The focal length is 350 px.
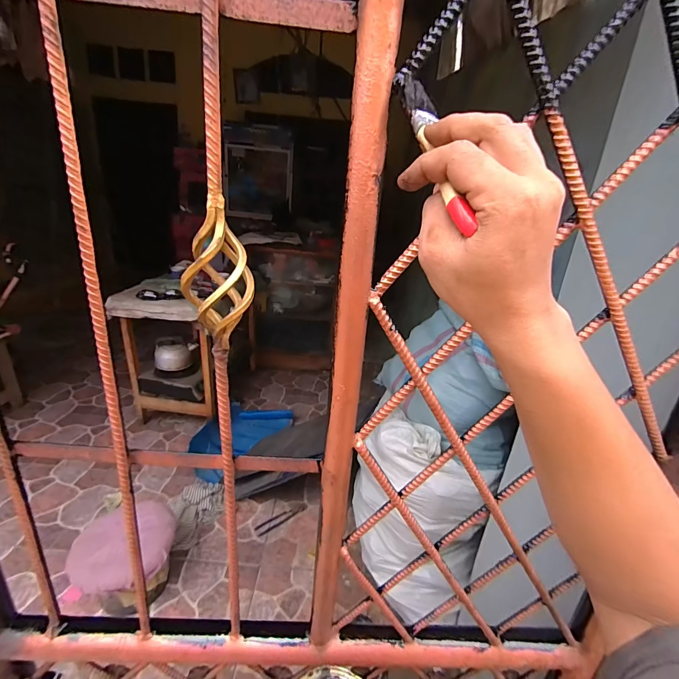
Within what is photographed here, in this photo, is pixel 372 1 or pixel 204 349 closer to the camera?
pixel 372 1

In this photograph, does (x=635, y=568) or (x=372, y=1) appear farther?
(x=372, y=1)

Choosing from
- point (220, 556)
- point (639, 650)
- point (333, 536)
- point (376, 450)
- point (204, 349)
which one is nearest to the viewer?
point (639, 650)

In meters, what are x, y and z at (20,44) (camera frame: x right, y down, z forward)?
(-1.711, -1.580, 1.889)

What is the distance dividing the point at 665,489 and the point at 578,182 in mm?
232

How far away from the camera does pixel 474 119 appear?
0.635ft

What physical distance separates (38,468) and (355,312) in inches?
88.63

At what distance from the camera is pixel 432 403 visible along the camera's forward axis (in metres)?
0.360

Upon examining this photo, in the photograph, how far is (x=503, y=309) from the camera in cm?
19.4

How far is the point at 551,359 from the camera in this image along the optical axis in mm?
198

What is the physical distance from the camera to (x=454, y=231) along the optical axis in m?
0.197

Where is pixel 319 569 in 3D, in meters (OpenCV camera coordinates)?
(-0.025, 0.294, 0.449)

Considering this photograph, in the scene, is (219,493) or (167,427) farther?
(167,427)

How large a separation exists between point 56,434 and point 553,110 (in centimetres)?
242.5

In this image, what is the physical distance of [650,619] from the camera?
0.213m

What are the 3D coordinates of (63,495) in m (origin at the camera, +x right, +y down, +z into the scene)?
(-1.277, 0.722, 1.628)

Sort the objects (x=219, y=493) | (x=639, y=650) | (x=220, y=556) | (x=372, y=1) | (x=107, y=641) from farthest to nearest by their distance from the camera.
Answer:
1. (x=219, y=493)
2. (x=220, y=556)
3. (x=107, y=641)
4. (x=372, y=1)
5. (x=639, y=650)

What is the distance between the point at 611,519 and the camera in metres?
0.213

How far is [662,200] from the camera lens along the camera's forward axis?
20.87 inches

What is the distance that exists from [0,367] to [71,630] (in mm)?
2177

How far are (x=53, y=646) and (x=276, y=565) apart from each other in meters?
1.023

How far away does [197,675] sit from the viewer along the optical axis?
554 millimetres

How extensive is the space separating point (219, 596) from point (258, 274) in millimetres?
1822
